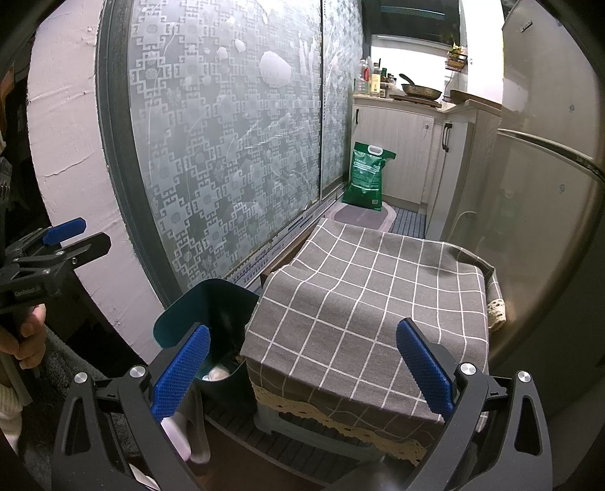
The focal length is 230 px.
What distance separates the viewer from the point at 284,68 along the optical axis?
2.092 feet

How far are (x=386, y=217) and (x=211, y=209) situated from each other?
1.10 meters

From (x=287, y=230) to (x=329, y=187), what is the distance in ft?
1.64

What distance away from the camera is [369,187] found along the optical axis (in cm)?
139.6

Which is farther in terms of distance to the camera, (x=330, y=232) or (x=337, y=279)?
(x=330, y=232)

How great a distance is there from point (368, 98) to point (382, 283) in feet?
4.62

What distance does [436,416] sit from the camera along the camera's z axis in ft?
0.52

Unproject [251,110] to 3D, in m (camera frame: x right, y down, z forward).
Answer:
(-0.153, -0.442, 0.601)

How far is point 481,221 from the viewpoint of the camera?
1.579 ft

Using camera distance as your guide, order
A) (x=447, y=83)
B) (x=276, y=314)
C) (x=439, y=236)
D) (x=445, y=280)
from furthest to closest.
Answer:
1. (x=447, y=83)
2. (x=439, y=236)
3. (x=445, y=280)
4. (x=276, y=314)

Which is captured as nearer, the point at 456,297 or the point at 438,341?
the point at 438,341

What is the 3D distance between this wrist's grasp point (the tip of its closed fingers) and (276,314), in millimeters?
122

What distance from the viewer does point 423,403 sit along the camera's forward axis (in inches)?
6.62

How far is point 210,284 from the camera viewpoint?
0.53 m

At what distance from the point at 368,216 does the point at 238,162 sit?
0.95m

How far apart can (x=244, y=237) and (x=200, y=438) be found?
2.159ft

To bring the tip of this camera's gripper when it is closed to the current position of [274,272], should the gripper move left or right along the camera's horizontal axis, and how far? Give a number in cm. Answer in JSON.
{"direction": "left", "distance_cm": 3.3}

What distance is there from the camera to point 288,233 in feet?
3.42

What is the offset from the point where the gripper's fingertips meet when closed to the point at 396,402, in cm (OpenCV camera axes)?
(9.0, 10.5, 4.7)

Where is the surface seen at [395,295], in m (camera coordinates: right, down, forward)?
(0.117, 0.051, 0.270)

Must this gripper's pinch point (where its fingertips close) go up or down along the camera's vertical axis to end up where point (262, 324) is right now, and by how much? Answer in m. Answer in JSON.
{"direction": "down", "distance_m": 0.040}

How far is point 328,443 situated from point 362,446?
0.07 m

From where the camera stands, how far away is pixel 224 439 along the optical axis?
1.441 feet

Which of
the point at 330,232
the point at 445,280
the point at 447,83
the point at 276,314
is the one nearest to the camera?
the point at 276,314

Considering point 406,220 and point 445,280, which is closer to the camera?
point 445,280

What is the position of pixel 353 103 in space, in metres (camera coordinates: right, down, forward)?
(0.342, -0.992, 1.263)

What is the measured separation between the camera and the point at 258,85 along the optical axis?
0.58m
